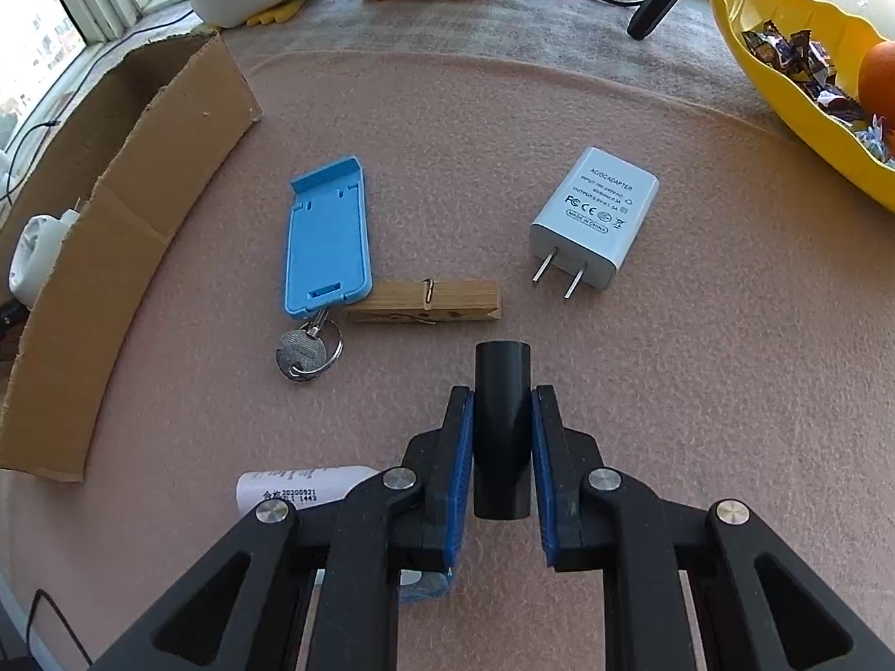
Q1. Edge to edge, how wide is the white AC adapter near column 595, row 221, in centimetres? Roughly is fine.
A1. 3 cm

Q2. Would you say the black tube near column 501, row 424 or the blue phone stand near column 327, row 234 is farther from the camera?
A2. The blue phone stand

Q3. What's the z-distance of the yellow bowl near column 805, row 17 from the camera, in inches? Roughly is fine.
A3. 8 in

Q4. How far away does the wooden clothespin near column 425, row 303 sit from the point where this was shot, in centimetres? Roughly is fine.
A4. 15 cm

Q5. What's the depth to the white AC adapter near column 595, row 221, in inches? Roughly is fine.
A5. 6 in

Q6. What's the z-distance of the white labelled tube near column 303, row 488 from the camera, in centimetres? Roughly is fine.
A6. 12 cm

